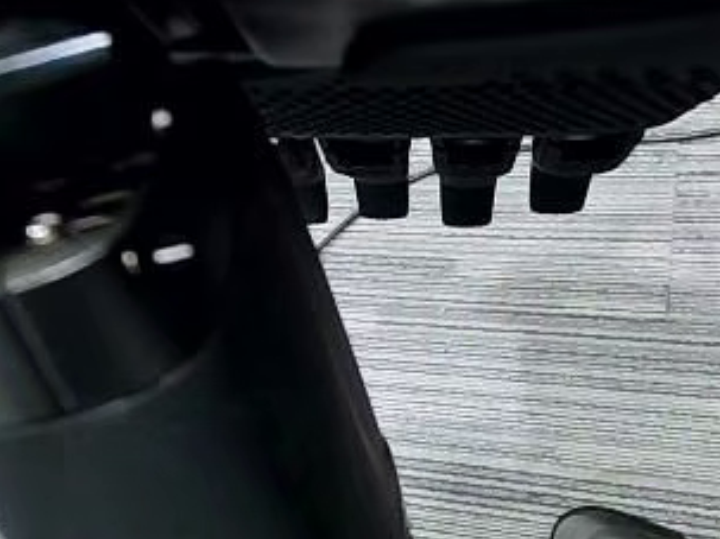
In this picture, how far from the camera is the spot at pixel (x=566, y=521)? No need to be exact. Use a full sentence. The distance between the lens and the spot at pixel (x=566, y=521) is 58 cm.
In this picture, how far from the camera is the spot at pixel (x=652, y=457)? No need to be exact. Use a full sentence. The distance between the lens and the spot at pixel (x=652, y=457) is 58 cm.
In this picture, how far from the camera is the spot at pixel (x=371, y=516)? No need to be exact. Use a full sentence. The distance between the lens and the spot at pixel (x=371, y=516) is 8 cm.
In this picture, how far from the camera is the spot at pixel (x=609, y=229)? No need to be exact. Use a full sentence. The distance between the lens and the spot at pixel (x=609, y=229) is 64 cm.
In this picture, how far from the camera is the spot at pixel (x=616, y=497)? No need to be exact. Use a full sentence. The distance between the lens and the spot at pixel (x=616, y=497) is 58 cm.
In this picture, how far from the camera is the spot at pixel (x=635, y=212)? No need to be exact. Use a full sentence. The distance between the lens and the spot at pixel (x=635, y=212) is 64 cm.
